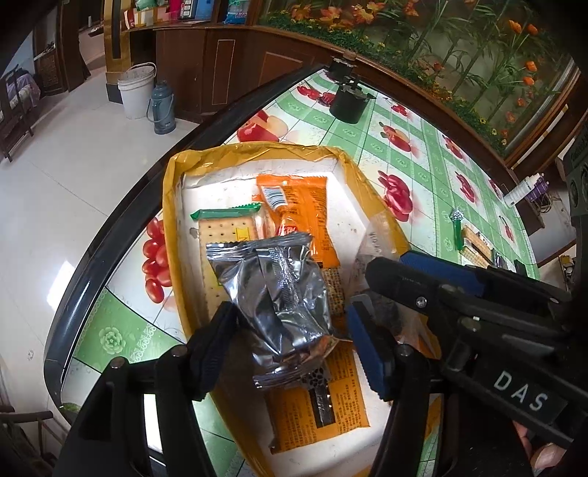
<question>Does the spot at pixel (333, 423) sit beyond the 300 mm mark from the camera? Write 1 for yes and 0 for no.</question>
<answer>0</answer>
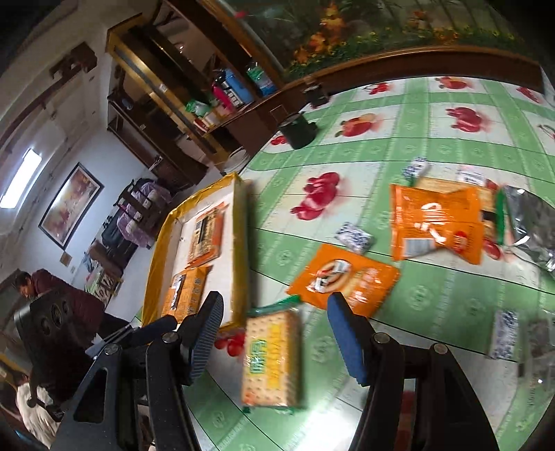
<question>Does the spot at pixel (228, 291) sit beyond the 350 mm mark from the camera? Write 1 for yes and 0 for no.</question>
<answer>0</answer>
